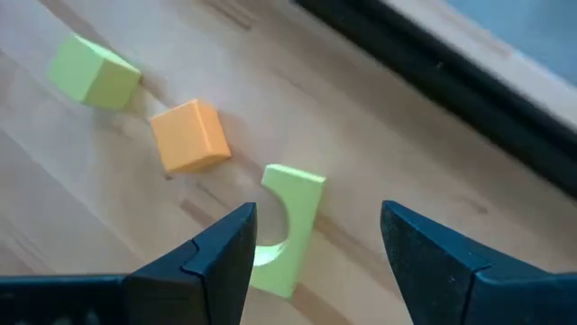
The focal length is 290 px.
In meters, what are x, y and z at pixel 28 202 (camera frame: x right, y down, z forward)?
(-0.186, 0.028, 0.203)

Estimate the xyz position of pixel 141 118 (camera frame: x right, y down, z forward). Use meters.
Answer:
(-0.098, -0.029, 0.188)

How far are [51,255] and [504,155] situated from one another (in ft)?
0.96

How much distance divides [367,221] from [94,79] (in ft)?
0.56

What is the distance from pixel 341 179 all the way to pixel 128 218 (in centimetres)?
14.0

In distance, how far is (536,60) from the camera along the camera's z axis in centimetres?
15.2

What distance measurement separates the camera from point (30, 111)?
202mm

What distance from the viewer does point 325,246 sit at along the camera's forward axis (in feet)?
0.56

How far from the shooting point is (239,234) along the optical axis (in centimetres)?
8.1

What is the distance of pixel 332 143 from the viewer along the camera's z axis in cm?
17.0

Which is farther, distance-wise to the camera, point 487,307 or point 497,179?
point 497,179

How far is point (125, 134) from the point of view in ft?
0.62

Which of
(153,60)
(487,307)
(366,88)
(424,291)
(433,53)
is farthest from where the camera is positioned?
(153,60)

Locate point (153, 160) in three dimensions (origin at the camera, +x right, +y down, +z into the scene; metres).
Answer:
(-0.090, -0.002, 0.187)

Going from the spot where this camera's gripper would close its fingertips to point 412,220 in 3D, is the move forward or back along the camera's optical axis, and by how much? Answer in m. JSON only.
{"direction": "back", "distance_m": 0.023}

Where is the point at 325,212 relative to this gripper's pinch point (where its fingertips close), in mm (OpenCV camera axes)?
(8, 10, 61)

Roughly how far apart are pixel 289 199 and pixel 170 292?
96 mm

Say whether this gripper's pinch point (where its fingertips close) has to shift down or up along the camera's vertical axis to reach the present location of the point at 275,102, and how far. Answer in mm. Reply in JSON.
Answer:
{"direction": "up", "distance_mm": 55}

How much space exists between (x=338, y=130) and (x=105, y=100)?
140mm

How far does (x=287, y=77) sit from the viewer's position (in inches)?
6.83

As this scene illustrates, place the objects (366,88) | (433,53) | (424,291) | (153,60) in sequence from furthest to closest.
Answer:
(153,60) → (366,88) → (433,53) → (424,291)

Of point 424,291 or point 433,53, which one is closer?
point 424,291

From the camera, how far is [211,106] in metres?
0.18

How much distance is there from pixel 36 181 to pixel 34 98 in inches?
2.25

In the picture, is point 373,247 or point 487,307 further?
point 373,247

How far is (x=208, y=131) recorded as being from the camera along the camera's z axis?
15.4 centimetres

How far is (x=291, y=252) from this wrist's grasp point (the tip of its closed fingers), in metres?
0.04
